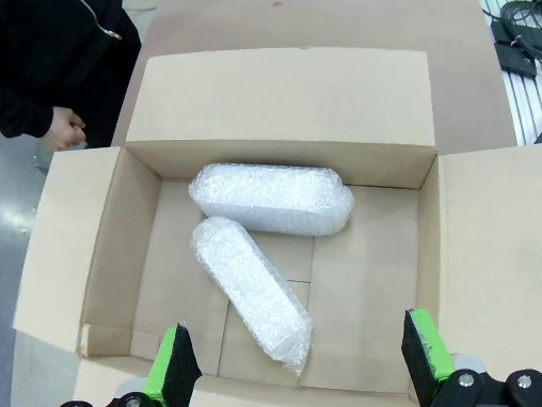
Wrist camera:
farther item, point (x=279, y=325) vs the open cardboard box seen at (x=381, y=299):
open cardboard box seen at (x=381, y=299)
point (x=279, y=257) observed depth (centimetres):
45.3
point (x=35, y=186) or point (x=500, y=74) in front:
point (x=500, y=74)
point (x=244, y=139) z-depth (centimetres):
39.8
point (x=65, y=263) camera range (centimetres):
39.1
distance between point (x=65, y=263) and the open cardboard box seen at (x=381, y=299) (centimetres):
36.0
